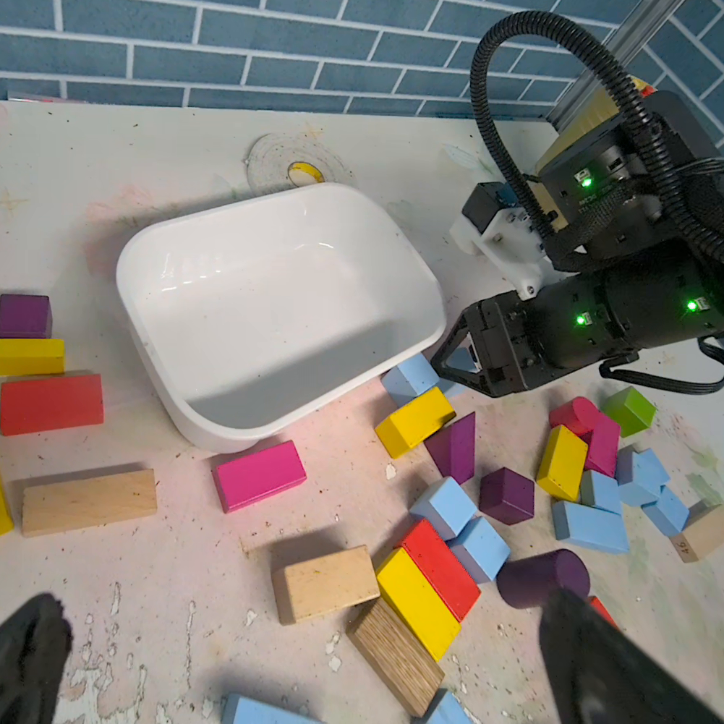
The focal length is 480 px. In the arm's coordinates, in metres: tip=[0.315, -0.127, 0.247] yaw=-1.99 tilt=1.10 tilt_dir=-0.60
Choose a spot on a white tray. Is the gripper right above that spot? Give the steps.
White tray: pixel (280, 294)
Going straight down, the gripper lands at: (167, 649)
Offset right in the image: about 0.060 m
Offset up in the image: about 0.247 m
Image right, in the arm's axes = (cos(yaw), sin(yaw)) = (cos(-1.99), sin(-1.99)) = (-0.407, -0.913)
Image up, in the arm's axes = (-sin(yaw), cos(yaw)) = (0.913, -0.407)
Move = offset right * image right + offset up * image up = 0.060 * (-0.407, -0.913) + 0.247 * (0.913, -0.407) = (0.201, -0.155) m
Target = tip + move = (0.315, -0.127) + (0.201, -0.155) = (0.516, -0.282) m
Length of the move = sqrt(0.201^2 + (-0.155)^2) = 0.254 m
Lined up (within 0.02 m)? 0.254 >= 0.02, so no
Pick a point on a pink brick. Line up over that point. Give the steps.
Pink brick: pixel (260, 475)
Going straight down, the gripper lands at: (167, 649)
Offset right in the image: about 0.047 m
Offset up in the image: about 0.093 m
Image right, in the arm's axes = (cos(yaw), sin(yaw)) = (cos(-1.99), sin(-1.99)) = (-0.407, -0.913)
Image up, in the arm's axes = (-sin(yaw), cos(yaw)) = (0.913, -0.407)
Move = offset right * image right + offset up * image up = 0.047 * (-0.407, -0.913) + 0.093 * (0.913, -0.407) = (0.066, -0.081) m
Target = tip + move = (0.315, -0.127) + (0.066, -0.081) = (0.381, -0.208) m
Length of the move = sqrt(0.066^2 + (-0.081)^2) = 0.104 m
Lined up before the move (within 0.02 m)? 0.104 >= 0.02, so no
